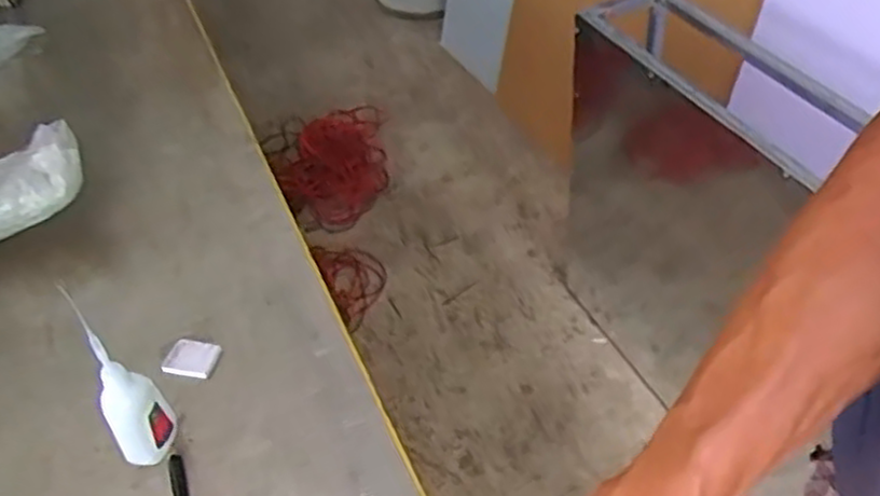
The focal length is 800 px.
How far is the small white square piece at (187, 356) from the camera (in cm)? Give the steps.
Opposite edges: (167, 354), (216, 363)
Actual size ≈ 3.8 cm
Size in pixels = √((216 − 167)² + (363 − 354)²) = 50 px
Distance from the camera = focal length × actual size / size in pixels = 800 × 3.8 / 50 = 60.8 cm
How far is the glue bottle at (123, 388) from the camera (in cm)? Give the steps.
Opposite edges: (60, 284), (154, 465)
Actual size ≈ 12.9 cm
Size in pixels = √((154 − 60)² + (465 − 284)²) = 204 px
Distance from the camera = focal length × actual size / size in pixels = 800 × 12.9 / 204 = 50.6 cm
